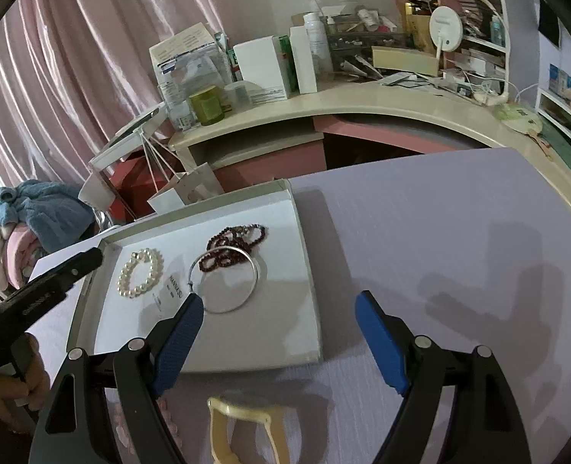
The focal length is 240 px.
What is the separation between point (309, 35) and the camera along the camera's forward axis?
56.8cm

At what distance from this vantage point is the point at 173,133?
579mm

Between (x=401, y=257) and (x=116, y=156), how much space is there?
669 millimetres

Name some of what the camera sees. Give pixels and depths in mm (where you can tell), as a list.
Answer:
- pearl bracelet (141, 275)
- small printed card (175, 287): 228 mm
- white shallow box (303, 253)
- cream watch (246, 440)
- silver bangle (225, 283)

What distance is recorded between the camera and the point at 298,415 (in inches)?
5.12

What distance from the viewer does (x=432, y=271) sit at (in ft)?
0.578

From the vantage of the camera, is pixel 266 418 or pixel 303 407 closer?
pixel 266 418

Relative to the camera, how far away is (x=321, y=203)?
0.854 ft

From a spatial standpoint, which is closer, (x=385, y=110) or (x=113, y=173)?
(x=385, y=110)

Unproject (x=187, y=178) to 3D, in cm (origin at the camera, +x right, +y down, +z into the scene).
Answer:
(-25.3, -13.8, 56.2)

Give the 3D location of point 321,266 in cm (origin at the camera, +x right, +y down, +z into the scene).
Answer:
(3.2, 3.1, 20.9)

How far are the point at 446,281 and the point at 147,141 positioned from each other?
63.2 centimetres

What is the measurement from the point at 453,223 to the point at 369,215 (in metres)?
0.095

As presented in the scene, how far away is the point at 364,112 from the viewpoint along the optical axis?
1.532 ft

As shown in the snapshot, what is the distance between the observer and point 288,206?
264 millimetres

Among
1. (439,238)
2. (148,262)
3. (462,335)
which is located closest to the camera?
(462,335)

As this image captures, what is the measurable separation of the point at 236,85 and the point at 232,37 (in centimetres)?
33.8

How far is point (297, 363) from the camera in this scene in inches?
5.63
